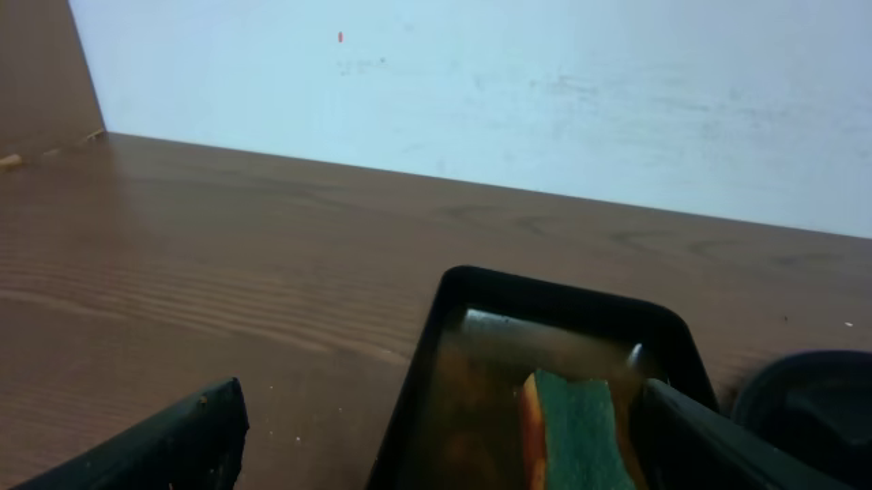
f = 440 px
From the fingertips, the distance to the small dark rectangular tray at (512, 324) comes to 275 millimetres.
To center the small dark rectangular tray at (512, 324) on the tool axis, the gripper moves 60 millimetres to the right and 145 millimetres down.
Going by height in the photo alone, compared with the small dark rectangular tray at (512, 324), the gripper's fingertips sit lower.
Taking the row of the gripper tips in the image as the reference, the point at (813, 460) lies below it.
